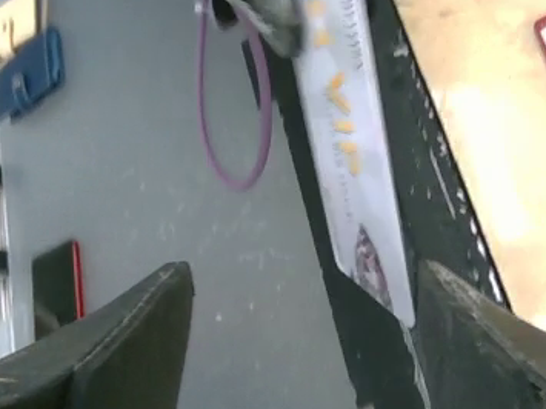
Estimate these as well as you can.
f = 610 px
Between pixel <462, 395> and pixel <343, 283>, the one that comes first in depth is pixel <462, 395>.
Pixel <100, 371> sits 8.8 centimetres from the camera.
The distance from the camera to pixel <51, 265> is 61.1 centimetres.
Measured from the camera, pixel <452, 62> is 38.1 centimetres away.
From where the picture was taken, pixel <314, 269> is about 41.8 centimetres away.
